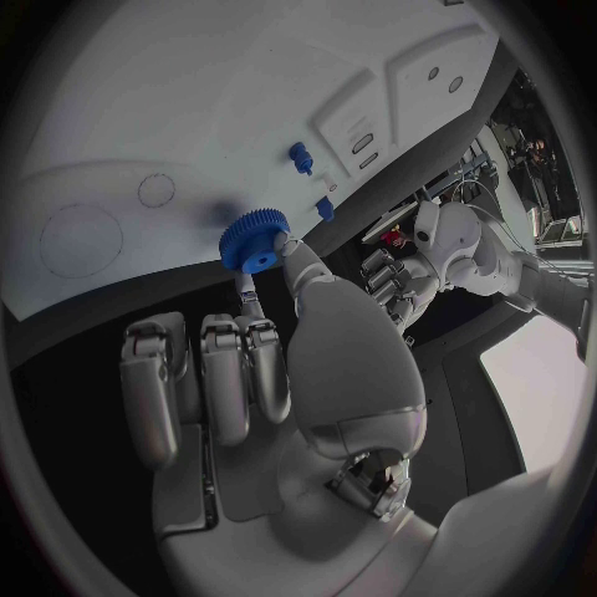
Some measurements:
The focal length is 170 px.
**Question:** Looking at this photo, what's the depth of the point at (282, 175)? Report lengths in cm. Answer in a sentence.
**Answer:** Measured from the camera, the point at (282, 175) is 13.1 cm away.

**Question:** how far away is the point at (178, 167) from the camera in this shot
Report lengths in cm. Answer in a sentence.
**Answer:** The point at (178, 167) has a depth from the camera of 6.9 cm.

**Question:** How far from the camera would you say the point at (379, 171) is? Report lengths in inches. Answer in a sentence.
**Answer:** The point at (379, 171) appears at a camera distance of 8.1 in.

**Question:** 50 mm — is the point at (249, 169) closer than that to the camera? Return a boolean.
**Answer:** False

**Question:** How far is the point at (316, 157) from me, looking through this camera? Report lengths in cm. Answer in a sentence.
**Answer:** Along the camera's viewing axis, the point at (316, 157) is 12.9 cm out.

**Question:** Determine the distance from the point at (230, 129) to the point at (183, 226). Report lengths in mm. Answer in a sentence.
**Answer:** From the point at (230, 129) to the point at (183, 226) it is 75 mm.

